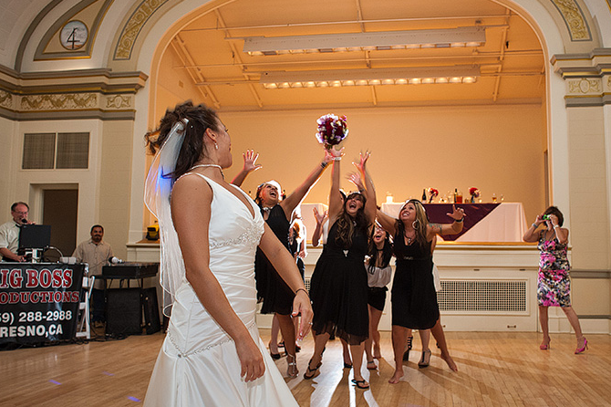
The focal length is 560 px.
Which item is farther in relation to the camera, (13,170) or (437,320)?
(13,170)

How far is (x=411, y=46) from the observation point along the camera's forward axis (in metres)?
9.36

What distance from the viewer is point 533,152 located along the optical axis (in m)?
12.0

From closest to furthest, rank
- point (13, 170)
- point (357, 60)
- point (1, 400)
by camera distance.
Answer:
point (1, 400) → point (13, 170) → point (357, 60)

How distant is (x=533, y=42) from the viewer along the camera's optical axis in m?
10.5

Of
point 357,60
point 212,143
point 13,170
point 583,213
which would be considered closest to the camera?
point 212,143

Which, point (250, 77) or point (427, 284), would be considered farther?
point (250, 77)

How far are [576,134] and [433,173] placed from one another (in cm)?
503

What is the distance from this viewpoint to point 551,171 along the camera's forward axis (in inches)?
299

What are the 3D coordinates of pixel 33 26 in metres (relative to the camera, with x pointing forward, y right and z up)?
(9.27, -4.33, 2.84)

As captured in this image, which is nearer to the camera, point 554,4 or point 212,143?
point 212,143

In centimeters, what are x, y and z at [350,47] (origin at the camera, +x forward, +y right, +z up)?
(965, 80, 272)

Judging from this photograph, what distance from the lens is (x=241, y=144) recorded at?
13.4m

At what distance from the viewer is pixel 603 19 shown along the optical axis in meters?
7.62

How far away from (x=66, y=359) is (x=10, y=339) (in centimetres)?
92

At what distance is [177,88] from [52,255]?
13.4 feet

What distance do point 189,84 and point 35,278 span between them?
707 centimetres

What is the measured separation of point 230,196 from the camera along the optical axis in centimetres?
181

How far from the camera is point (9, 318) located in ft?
20.2

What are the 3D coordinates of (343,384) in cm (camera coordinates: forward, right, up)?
(441, 30, -144)

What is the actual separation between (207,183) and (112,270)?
239 inches

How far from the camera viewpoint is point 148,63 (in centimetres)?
895

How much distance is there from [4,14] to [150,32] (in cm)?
209
